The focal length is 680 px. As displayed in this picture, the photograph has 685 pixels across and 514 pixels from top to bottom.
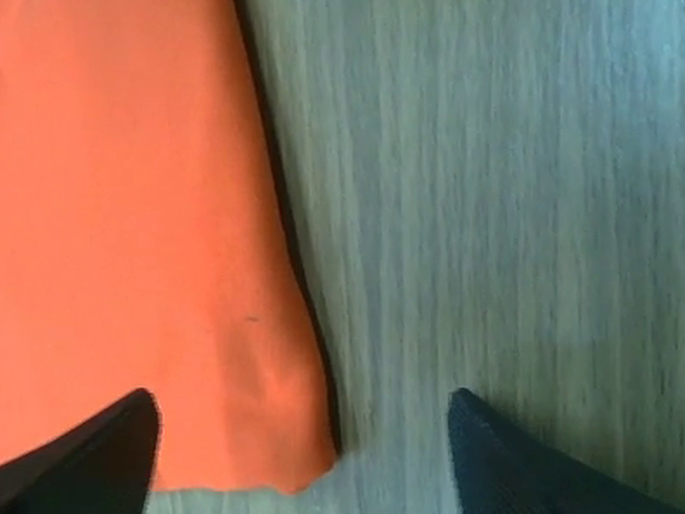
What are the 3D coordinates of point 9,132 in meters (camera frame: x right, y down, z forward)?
(-0.124, -0.046, 0.254)

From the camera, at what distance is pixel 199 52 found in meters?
0.19

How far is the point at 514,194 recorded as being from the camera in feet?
0.48

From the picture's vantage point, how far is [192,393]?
0.655ft

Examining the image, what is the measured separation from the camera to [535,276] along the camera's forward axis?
14.5 cm

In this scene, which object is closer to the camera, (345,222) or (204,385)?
(345,222)

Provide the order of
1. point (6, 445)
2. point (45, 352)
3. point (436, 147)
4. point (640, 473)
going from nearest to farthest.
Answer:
point (640, 473)
point (436, 147)
point (45, 352)
point (6, 445)

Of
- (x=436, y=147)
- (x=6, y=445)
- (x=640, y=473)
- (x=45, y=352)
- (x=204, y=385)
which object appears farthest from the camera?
(x=6, y=445)

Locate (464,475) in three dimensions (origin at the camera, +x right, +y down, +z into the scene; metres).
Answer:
(0.024, 0.042, 0.128)

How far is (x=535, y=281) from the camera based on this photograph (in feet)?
0.48

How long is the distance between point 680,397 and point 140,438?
105 mm

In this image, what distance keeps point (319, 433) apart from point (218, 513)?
6.6cm

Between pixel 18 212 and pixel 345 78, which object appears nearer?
pixel 345 78

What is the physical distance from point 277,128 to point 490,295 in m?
0.07

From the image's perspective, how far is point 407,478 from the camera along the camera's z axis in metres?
0.17

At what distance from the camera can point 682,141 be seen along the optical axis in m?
0.13

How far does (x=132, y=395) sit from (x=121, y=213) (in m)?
0.09

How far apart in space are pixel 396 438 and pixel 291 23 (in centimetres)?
11.1

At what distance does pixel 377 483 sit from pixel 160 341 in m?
0.08

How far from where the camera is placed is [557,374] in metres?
0.14

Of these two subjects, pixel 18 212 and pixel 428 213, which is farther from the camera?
pixel 18 212

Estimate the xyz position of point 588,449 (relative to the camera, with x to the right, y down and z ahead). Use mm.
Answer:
(52, 40, 140)

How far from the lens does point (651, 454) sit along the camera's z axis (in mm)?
132
